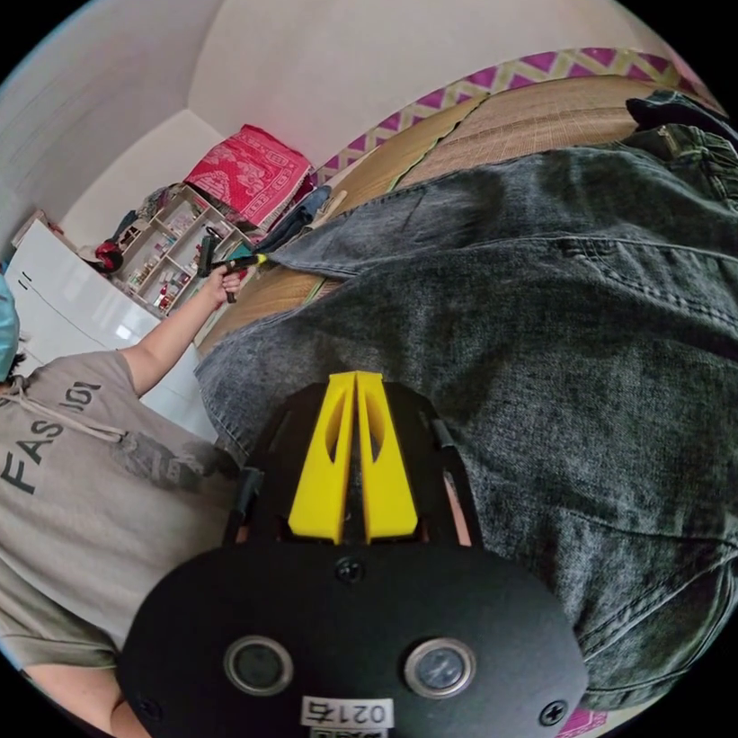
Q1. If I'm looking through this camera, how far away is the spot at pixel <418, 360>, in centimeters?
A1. 26.7 centimeters

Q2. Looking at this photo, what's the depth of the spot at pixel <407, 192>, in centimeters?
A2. 58.3 centimeters

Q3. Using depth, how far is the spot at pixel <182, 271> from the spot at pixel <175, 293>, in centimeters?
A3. 29.8 centimeters

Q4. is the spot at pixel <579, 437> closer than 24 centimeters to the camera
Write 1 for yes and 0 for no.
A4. 1

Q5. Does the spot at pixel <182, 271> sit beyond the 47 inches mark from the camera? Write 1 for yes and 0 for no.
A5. 1

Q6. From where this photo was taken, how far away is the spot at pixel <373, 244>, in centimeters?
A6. 53.3 centimeters

